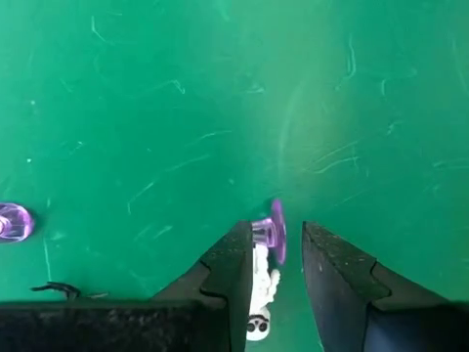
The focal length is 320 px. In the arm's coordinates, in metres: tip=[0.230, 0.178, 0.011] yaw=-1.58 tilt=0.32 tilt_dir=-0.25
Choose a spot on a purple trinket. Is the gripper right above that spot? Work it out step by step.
Purple trinket: pixel (275, 233)
Where the gripper would land: (273, 226)
Offset right in the image ≈ 0.001 m
Offset up in the image ≈ -0.003 m
Image right, in the arm's axes = (cos(yaw), sin(yaw)) = (cos(-1.58), sin(-1.58)) = (-0.009, -1.000)
Image up, in the arm's axes = (-sin(yaw), cos(yaw)) = (1.000, -0.009)
Move = offset right × image right + offset up × image up = 0.001 × (-0.009, -1.000) + (-0.003) × (1.000, -0.009) = (-0.003, -0.001) m
Target = tip + move = (0.230, 0.178) + (-0.003, -0.001) = (0.227, 0.177) m
Distance to move = √((-0.003)² + (-0.001)²) = 0.003 m
Lined up (within 0.02 m)? 0.003 < 0.02, so yes
